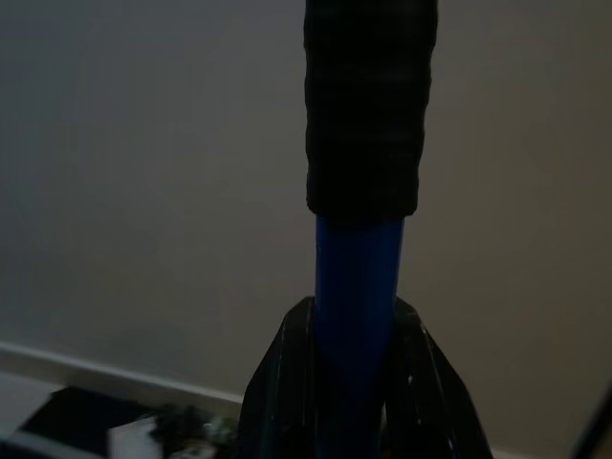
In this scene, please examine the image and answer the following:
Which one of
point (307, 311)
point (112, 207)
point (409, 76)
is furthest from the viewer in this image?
point (112, 207)

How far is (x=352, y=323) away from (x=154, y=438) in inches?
39.44

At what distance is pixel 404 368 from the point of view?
0.072 meters

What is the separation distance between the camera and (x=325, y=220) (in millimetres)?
68

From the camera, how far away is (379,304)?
0.073 meters

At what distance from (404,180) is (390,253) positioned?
1.3cm

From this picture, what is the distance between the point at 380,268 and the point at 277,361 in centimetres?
2.5

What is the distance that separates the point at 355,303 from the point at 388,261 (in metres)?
0.010

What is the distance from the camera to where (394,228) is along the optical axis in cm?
6.8

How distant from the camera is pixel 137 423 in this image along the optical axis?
918 millimetres

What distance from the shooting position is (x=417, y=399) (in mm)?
65

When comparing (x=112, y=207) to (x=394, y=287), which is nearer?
(x=394, y=287)

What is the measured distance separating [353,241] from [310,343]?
0.023m

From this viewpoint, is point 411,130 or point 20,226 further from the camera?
point 20,226

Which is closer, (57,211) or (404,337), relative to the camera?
(404,337)

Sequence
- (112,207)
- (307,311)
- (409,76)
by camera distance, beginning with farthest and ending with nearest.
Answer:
(112,207)
(307,311)
(409,76)

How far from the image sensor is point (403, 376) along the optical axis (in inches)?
2.80

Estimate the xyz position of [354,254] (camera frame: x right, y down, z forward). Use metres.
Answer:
(0.008, 0.004, 0.068)

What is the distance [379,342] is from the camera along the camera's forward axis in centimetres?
7.7

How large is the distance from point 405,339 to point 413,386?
0.037 ft

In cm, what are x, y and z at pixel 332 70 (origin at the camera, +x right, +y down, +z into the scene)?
(0.3, -2.5, 6.2)

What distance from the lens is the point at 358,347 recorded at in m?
0.076

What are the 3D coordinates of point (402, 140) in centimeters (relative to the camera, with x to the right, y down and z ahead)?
(1.5, -1.5, 6.4)
